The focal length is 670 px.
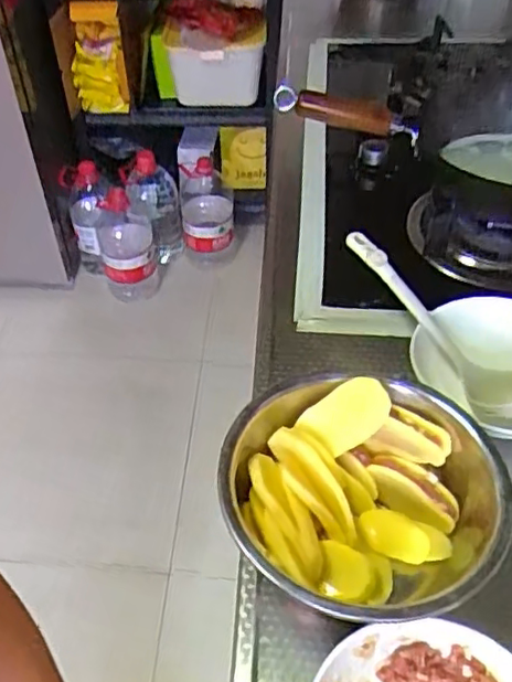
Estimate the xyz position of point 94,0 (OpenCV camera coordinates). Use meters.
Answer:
(-0.369, -0.772, 1.543)

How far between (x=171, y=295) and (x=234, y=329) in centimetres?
21.5

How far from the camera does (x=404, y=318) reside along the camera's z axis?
78.7cm

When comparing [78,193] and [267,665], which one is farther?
[78,193]

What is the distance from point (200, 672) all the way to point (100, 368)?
0.878 meters

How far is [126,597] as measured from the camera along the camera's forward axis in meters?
1.314

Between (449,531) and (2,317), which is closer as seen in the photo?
(449,531)

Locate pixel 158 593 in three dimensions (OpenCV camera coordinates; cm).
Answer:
(-19.5, 50.3, 131.1)

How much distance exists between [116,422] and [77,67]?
924mm

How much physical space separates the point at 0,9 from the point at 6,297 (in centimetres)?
78.9

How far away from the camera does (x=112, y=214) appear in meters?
1.831

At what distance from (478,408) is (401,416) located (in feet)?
0.311

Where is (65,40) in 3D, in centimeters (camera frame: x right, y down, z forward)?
(-47.6, -74.8, 168.4)

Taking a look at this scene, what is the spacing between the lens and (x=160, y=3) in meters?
1.663

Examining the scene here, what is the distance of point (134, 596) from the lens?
1315 millimetres

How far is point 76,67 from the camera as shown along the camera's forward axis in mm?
1744

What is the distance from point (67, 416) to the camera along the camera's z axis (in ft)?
5.824

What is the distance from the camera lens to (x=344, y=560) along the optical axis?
584mm

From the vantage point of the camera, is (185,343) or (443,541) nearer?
(443,541)

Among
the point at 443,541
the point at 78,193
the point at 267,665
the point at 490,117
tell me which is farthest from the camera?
the point at 78,193

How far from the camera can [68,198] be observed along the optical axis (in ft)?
5.978

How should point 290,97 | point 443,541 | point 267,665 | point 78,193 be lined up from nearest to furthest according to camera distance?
1. point 267,665
2. point 443,541
3. point 290,97
4. point 78,193

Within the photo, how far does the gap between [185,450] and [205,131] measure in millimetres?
887
